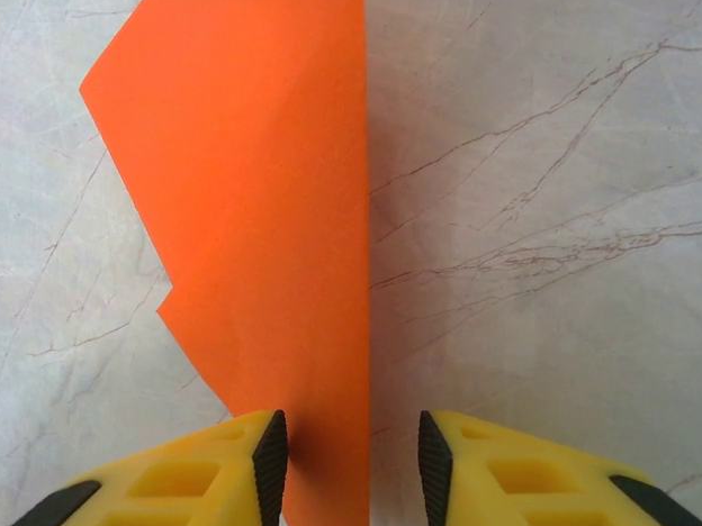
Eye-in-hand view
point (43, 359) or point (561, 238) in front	point (561, 238)
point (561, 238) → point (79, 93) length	6.9 inches
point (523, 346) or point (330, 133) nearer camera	point (523, 346)
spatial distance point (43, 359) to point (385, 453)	5.6 inches
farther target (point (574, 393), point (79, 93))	point (79, 93)
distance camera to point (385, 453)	4.2 inches
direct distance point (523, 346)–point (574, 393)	0.5 inches
